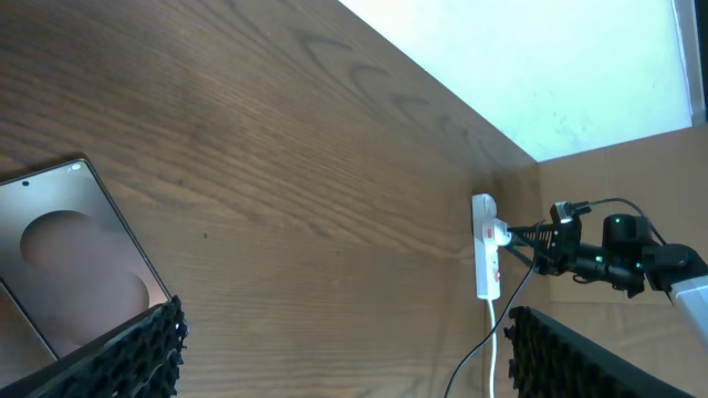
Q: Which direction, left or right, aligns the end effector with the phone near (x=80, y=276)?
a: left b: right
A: a: left
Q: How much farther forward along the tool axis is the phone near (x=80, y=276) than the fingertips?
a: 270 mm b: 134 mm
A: b: 134 mm
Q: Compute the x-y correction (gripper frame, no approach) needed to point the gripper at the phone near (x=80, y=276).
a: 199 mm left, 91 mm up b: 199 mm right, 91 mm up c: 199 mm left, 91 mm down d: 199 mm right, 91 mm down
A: c: 199 mm left, 91 mm down
